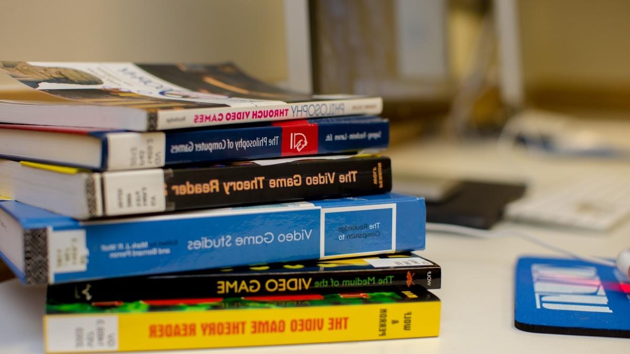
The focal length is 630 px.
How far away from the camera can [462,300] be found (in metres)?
0.55

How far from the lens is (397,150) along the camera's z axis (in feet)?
4.87

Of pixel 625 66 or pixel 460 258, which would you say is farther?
pixel 625 66

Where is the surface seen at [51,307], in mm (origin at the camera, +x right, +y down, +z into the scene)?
(-178, 88, 425)

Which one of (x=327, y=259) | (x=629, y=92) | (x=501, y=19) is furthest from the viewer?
(x=629, y=92)

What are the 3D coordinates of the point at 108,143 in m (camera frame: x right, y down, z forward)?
(-0.13, -0.02, 0.40)

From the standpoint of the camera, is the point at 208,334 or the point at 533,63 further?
the point at 533,63

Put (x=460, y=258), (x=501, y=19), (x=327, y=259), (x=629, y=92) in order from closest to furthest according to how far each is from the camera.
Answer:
(x=327, y=259), (x=460, y=258), (x=501, y=19), (x=629, y=92)

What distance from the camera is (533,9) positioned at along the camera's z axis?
243 centimetres

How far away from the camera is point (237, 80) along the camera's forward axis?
2.21 ft

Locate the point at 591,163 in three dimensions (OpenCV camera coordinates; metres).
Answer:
(0.59, -0.03, 1.34)

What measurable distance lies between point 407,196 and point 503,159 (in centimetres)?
91

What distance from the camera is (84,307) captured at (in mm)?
429

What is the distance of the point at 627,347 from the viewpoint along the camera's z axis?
0.46 metres

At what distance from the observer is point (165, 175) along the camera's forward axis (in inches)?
17.0

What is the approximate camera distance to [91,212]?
0.40m

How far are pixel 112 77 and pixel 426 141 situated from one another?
1192 millimetres

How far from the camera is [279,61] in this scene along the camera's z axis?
3.07ft

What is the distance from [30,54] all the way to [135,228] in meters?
0.33

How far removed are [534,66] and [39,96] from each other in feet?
7.05

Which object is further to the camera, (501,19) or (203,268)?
(501,19)

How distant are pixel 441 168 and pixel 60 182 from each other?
889 millimetres

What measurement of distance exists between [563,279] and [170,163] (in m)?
0.38
